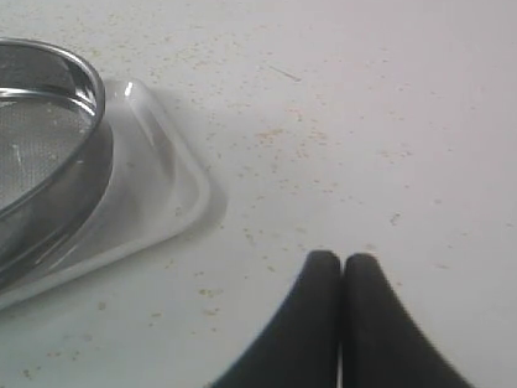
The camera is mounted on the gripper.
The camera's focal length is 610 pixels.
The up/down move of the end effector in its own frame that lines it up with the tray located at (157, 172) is 8.7 cm down.
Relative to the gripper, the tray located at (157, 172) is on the left.
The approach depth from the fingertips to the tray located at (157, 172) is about 26.1 cm.
